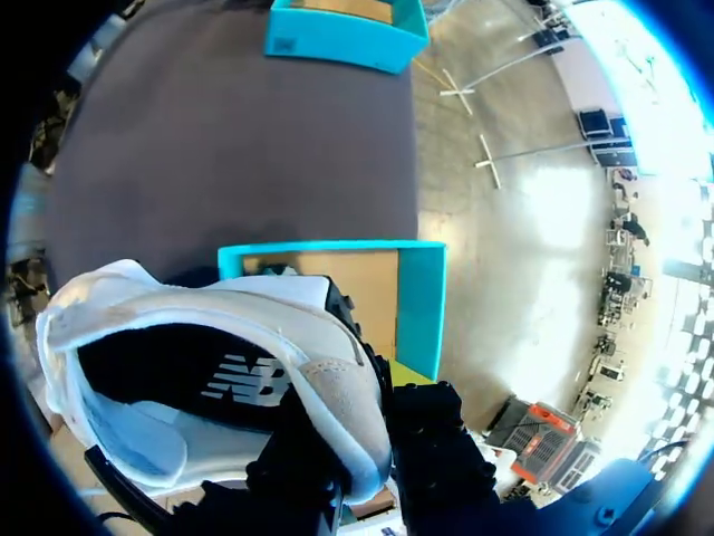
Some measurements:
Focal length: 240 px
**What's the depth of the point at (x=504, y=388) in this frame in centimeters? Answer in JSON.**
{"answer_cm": 219.7}

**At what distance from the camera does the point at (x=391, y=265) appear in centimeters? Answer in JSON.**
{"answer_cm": 45.0}

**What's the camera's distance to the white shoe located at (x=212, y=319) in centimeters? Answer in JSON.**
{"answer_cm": 7.9}

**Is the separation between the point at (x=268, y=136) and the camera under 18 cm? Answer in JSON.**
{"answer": false}

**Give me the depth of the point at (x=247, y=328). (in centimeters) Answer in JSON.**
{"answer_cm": 7.9}

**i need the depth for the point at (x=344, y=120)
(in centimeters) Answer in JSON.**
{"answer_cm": 37.7}

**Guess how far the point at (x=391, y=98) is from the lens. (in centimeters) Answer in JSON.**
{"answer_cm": 40.4}

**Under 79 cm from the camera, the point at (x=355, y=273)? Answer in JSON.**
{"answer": true}

